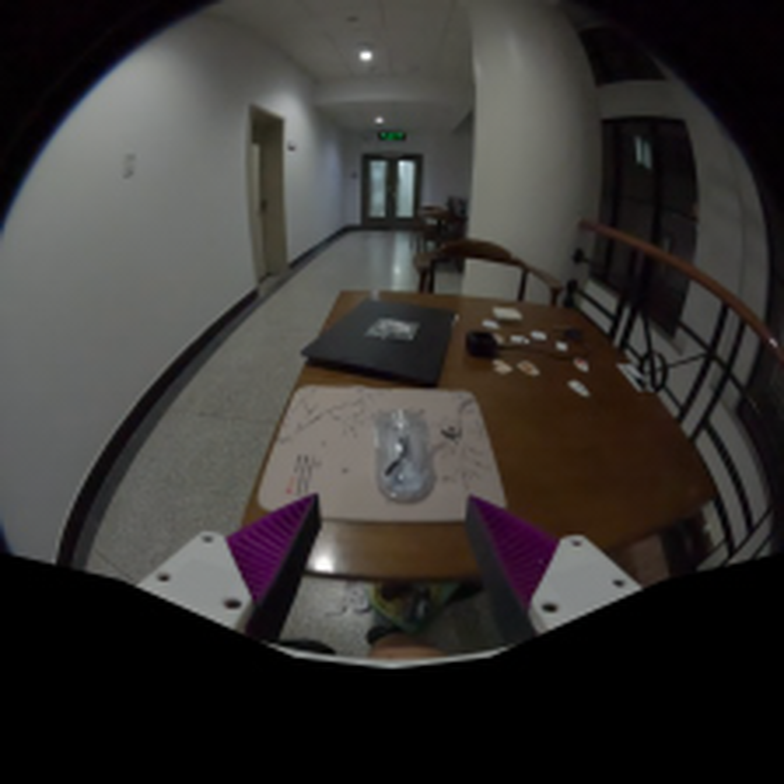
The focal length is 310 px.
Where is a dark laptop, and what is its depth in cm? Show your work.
Pixel: (397, 341)
Edge pixels: (332, 327), (445, 350)
Size in pixels = sqrt((445 - 332)**2 + (350 - 327)**2) = 115 px
Actual size ~ 22.3 cm
Depth = focal length * actual size / size in pixels = 310 * 22.3 / 115 = 60.1 cm
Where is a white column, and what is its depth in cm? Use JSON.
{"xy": [537, 152], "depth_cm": 109.2}
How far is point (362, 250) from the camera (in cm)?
484.9
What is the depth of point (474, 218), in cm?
166.5
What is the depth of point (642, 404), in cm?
44.2
